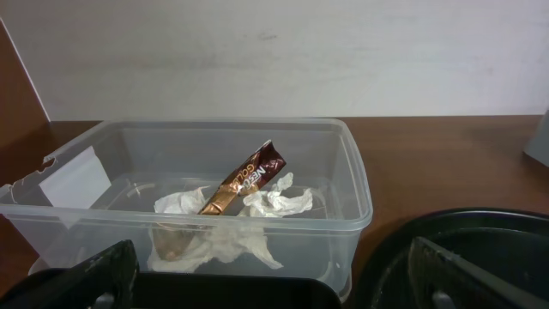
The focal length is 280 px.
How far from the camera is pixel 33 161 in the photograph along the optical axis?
19.27 inches

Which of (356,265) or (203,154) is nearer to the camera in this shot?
(356,265)

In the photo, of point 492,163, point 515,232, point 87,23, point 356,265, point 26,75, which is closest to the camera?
point 356,265

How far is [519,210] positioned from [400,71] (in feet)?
1.120

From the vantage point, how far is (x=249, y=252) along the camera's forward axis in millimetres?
244

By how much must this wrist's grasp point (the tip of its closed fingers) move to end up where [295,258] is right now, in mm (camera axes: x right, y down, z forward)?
(18, 51, 132)

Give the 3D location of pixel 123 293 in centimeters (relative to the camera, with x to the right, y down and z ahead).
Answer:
(-4.7, 4.4, 8.7)

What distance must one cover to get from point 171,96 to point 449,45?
576 millimetres

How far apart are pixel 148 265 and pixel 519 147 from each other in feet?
2.016

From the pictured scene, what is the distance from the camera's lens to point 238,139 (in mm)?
374

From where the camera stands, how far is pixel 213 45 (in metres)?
0.550

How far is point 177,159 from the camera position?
40.4 cm

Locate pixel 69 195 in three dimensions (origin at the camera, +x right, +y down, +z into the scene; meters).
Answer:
(-0.228, 0.044, 0.306)

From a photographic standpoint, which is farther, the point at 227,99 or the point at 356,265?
the point at 227,99

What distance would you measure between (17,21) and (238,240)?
0.643 meters

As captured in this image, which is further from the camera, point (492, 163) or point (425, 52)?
point (425, 52)

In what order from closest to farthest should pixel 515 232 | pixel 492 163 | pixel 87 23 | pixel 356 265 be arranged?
pixel 356 265 → pixel 515 232 → pixel 492 163 → pixel 87 23

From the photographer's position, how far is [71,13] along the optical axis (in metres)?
0.525

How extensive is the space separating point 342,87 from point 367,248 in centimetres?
37.5

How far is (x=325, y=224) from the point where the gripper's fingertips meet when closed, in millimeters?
112

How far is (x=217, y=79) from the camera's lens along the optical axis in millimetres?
585

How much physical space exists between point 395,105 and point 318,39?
8.72 inches

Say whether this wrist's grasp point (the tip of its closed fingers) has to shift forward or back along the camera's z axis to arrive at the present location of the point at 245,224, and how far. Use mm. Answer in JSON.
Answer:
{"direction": "forward", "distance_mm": 108}

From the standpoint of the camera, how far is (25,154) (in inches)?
20.16

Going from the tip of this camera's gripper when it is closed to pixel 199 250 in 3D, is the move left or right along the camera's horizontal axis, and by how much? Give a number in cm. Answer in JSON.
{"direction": "left", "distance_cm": 6.8}

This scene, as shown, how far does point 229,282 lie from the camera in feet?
0.775

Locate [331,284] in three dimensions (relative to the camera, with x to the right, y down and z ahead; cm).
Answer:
(5.1, 11.6, 24.9)
